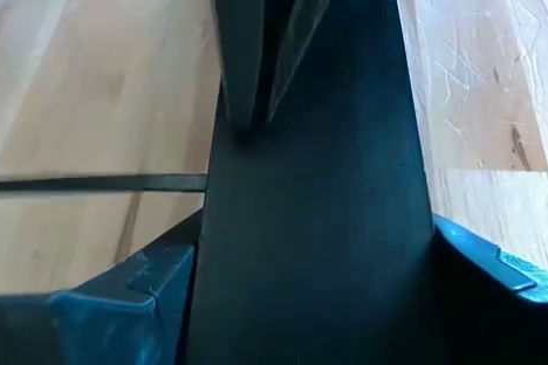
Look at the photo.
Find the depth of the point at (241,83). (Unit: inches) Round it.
3 in

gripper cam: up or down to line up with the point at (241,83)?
up

